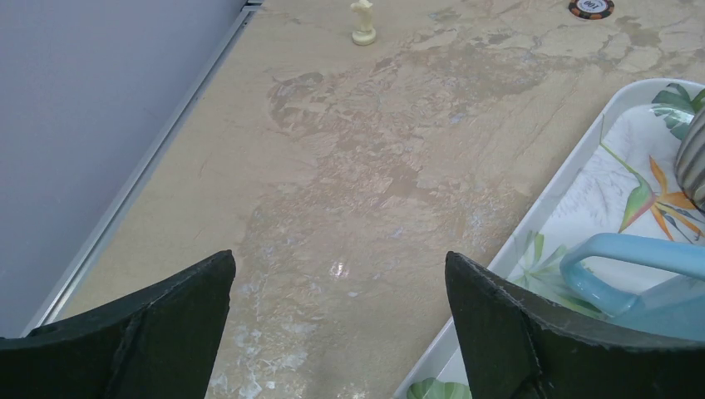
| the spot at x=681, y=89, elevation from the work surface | 15 mm |
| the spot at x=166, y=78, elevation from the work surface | 0 mm |
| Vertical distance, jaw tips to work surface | 87 mm |
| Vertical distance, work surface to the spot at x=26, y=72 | 84 mm |
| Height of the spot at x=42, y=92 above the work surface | 69 mm |
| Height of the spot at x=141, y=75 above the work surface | 19 mm |
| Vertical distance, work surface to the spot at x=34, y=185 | 29 mm |
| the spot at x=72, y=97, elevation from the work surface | 51 mm |
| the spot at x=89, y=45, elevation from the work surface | 68 mm |
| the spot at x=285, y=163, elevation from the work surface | 0 mm |
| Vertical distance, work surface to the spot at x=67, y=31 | 85 mm |
